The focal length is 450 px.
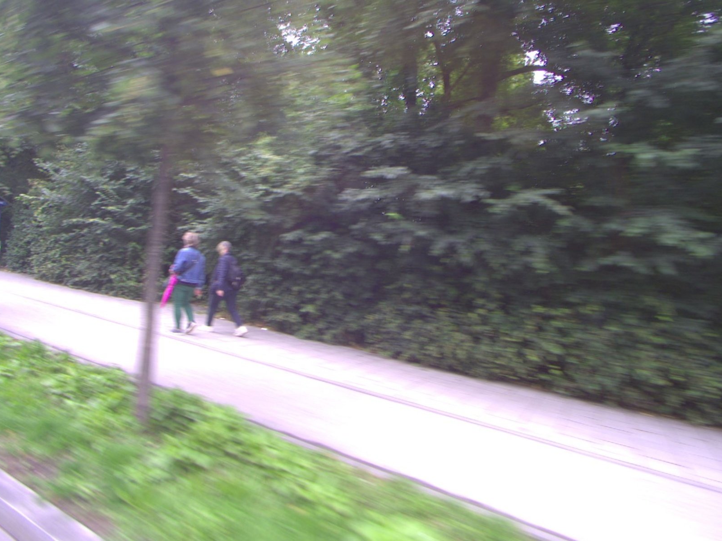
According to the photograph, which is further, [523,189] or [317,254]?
[317,254]

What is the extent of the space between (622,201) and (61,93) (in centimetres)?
611

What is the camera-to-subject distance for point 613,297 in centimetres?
621

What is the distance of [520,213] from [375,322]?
10.0 ft

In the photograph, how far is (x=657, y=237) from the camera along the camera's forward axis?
6.18m

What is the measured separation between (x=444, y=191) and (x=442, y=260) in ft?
9.41

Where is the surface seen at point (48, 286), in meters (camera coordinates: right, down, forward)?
(-8.39, 0.42, 11.51)

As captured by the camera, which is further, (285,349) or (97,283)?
(97,283)

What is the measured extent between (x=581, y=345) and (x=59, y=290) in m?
11.7

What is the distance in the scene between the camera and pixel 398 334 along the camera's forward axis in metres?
7.67

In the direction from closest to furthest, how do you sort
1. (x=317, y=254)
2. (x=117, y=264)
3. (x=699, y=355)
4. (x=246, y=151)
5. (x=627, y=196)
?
(x=246, y=151), (x=699, y=355), (x=627, y=196), (x=317, y=254), (x=117, y=264)

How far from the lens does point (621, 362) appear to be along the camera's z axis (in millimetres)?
6056

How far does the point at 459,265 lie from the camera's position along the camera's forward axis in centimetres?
799

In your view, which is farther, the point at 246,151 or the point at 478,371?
the point at 478,371

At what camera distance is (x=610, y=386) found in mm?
6211

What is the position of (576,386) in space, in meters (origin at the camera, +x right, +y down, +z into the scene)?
(3.05, 1.59, 6.46)

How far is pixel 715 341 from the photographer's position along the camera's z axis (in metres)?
5.92

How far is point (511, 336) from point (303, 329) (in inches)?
154

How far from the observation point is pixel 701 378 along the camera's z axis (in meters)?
5.65

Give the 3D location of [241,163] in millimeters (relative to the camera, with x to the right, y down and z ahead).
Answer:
(-2533, -2174, 9368)

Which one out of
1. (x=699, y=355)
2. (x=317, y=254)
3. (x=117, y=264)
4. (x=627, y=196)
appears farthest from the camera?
(x=117, y=264)

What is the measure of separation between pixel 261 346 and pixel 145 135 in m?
4.25

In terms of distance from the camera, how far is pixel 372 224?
7.62m
